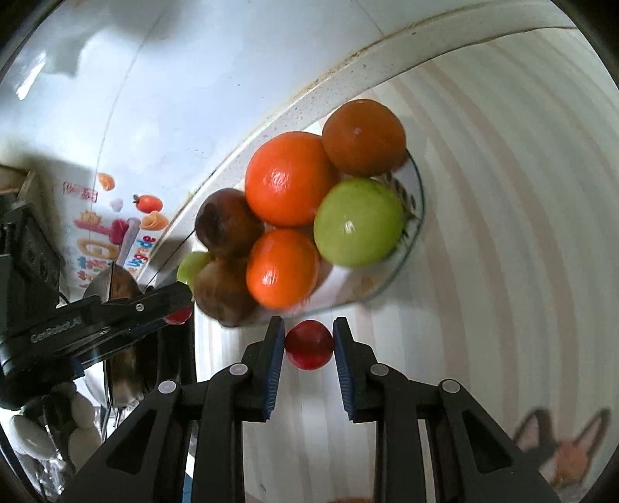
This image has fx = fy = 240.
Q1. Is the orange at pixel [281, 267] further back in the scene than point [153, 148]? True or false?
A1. false

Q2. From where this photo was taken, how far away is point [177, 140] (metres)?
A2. 0.249 metres

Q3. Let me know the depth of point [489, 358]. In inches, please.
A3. 4.2 inches

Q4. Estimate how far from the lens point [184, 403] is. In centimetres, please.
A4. 6.2 centimetres

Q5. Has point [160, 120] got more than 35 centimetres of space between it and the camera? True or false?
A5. false

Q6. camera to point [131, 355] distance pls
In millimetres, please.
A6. 265 millimetres

